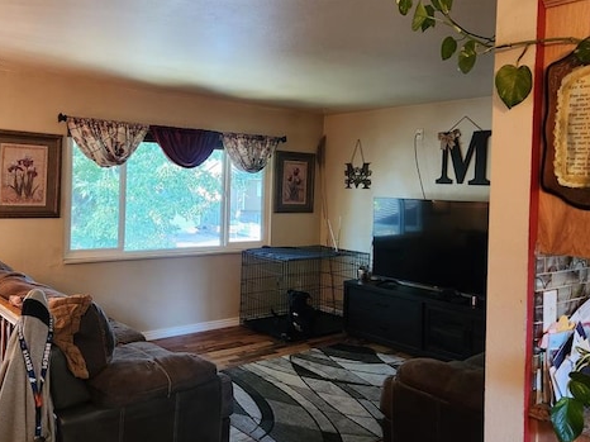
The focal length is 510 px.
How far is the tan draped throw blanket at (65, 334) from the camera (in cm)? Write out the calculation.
Endpoints: (77, 294), (77, 378)
True size ≈ 35.9 cm
Size in pixels = 378 − 294 = 84 px
Distance from the camera = focal length × true size ÷ size in pixels = 510 × 35.9 ÷ 84 = 218.0 cm
